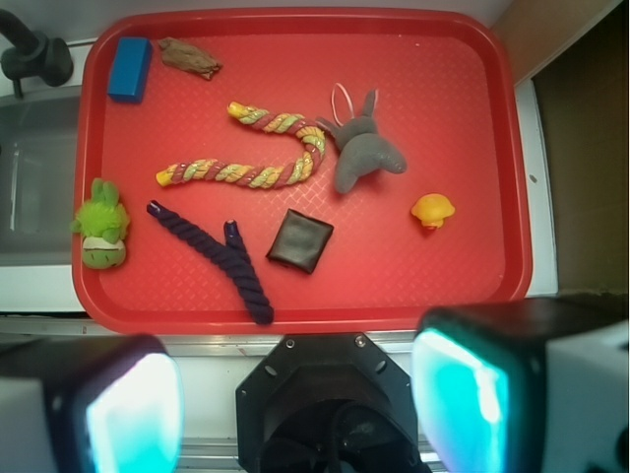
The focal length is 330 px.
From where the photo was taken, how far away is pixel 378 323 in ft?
0.95

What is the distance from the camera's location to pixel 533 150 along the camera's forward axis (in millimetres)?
324

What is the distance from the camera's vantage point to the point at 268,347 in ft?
1.00

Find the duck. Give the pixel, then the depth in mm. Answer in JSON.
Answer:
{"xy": [432, 211], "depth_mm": 295}

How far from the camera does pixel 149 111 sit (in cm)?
31.8

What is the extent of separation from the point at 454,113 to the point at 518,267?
0.537 ft

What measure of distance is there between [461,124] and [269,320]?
0.883ft

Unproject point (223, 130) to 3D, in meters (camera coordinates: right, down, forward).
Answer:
(-0.074, -0.108, 0.316)

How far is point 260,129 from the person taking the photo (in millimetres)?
312

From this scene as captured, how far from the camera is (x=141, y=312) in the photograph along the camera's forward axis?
0.30 meters

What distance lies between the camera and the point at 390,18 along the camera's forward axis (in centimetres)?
31.4

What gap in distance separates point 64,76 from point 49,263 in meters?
0.20

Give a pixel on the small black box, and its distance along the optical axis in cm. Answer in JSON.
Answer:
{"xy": [299, 240], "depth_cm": 29.4}

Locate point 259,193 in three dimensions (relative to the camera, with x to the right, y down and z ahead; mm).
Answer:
(-38, -45, 311)

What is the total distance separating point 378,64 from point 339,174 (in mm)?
138

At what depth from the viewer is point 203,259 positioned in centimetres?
30.6
